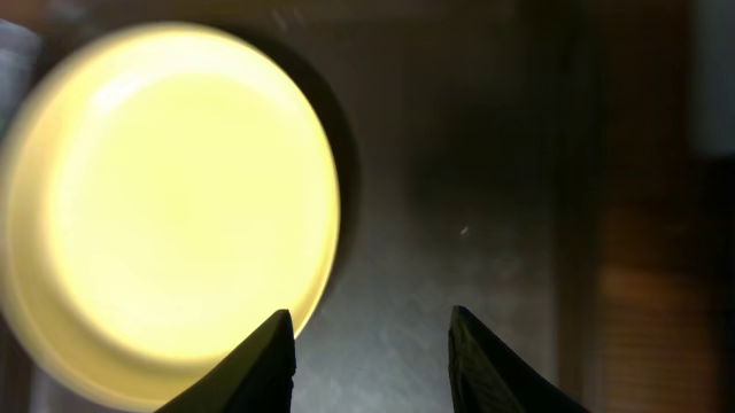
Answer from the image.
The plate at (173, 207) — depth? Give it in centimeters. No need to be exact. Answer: 21 centimeters
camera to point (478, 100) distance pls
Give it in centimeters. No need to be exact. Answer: 19 centimeters
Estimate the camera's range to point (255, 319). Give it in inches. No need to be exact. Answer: 8 inches
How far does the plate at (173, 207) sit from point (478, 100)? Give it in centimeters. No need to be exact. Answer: 17 centimeters
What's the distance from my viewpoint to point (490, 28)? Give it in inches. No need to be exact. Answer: 7 inches
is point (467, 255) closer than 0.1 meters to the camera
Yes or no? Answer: no
